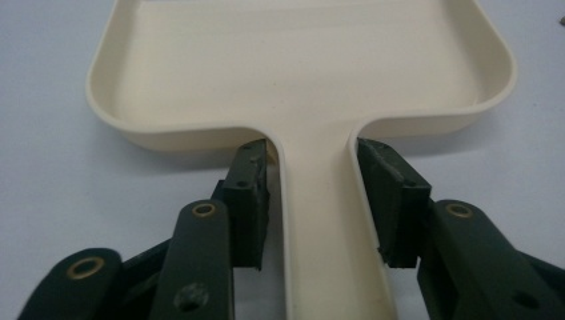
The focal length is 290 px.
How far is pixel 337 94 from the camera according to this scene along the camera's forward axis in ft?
0.405

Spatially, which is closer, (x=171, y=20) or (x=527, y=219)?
(x=527, y=219)

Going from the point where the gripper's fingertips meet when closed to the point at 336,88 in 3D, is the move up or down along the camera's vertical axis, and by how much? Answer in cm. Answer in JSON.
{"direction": "up", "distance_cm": 3.7}

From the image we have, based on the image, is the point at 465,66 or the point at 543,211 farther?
the point at 465,66

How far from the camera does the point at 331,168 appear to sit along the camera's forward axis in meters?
0.102

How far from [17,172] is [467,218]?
15.5 centimetres

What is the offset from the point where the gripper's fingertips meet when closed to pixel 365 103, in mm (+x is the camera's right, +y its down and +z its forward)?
(24, -30, 7)

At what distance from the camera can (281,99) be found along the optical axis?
0.122m

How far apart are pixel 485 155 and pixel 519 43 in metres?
0.078

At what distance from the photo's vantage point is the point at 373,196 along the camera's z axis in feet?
0.272

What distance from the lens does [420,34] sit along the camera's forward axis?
14.6 centimetres

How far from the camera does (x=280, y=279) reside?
8.5 centimetres

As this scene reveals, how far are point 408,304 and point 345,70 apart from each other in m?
0.097

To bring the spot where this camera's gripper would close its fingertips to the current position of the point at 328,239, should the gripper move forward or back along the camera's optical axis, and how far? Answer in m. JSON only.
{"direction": "back", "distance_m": 0.022}

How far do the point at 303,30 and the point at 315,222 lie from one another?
0.105 metres

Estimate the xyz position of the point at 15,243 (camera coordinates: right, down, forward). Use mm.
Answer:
(-93, 29, 100)

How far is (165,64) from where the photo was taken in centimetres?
13.5

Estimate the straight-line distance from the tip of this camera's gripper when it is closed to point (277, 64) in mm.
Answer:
57

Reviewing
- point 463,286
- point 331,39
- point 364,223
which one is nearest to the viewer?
point 463,286

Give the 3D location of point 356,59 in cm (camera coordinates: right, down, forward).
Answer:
(3.6, -4.7, 13.6)

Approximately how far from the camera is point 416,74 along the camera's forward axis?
0.130m

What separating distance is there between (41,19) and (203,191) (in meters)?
0.154

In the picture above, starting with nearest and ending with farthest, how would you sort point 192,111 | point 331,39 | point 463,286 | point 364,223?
point 463,286 < point 364,223 < point 192,111 < point 331,39

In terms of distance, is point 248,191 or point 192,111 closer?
point 248,191

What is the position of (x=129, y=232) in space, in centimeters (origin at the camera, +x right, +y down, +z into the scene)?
(-5.4, 2.6, 10.2)

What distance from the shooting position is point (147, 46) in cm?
14.3

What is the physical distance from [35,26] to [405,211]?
0.210 meters
